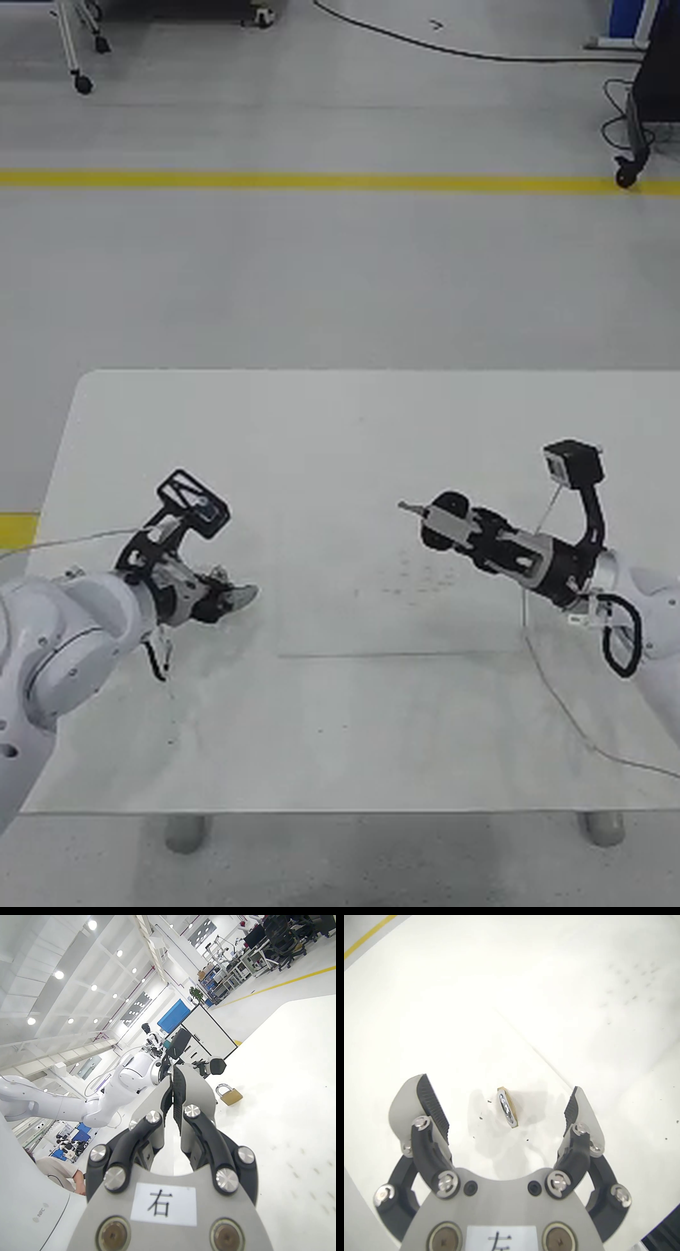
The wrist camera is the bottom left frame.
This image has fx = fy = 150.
Looking at the point at x=98, y=978 and the padlock at x=229, y=1094, the one further back is the point at x=98, y=978.
The distance from the camera to the point at x=223, y=985 comes out to 5.50m.
Looking through the camera, the point at x=227, y=955 is about 5.14m away.
In terms of distance to the camera, between the point at x=167, y=993 and the point at x=18, y=969 the larger belongs to the point at x=167, y=993.
